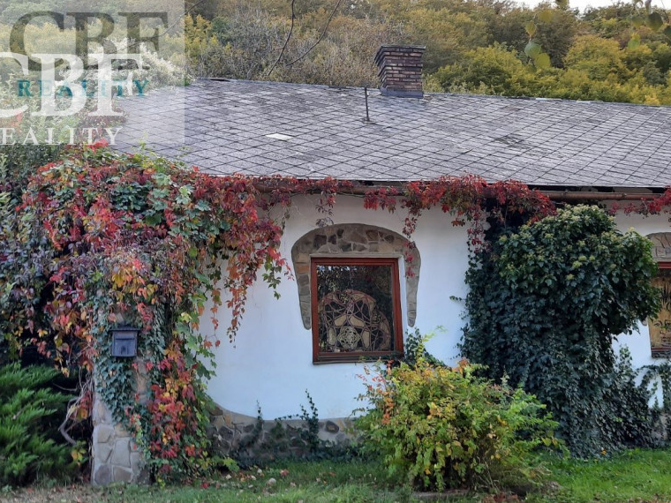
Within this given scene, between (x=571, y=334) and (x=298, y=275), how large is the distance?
2878 mm

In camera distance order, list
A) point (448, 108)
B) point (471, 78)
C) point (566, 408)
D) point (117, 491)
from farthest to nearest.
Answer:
point (471, 78), point (448, 108), point (566, 408), point (117, 491)

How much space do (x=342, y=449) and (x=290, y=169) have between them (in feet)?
9.87

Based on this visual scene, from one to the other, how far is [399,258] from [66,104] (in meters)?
4.12

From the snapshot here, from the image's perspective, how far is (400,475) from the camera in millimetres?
5295

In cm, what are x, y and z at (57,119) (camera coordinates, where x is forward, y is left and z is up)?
(680, 290, 138)

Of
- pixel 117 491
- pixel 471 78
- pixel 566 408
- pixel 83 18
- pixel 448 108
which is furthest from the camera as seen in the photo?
pixel 471 78

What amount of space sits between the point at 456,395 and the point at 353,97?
6924 millimetres

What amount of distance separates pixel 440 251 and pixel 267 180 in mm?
2259

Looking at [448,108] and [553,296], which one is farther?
[448,108]

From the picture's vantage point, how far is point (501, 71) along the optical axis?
2155 centimetres

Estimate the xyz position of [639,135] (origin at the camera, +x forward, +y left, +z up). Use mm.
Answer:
(10220, -4598, 1758)

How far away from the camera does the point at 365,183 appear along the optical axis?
707cm

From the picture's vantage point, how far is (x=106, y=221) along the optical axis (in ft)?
17.9

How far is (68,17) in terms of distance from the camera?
58.6 feet

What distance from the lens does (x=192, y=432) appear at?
5.73m

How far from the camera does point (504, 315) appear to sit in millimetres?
7134

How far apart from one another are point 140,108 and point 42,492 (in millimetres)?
5959

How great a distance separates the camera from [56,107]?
7.08 m

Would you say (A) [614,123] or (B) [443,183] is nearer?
(B) [443,183]

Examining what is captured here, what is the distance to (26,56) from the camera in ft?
46.5

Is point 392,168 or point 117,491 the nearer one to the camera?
point 117,491

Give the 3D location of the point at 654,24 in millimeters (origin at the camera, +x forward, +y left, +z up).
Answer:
(2777, -1310, 934)
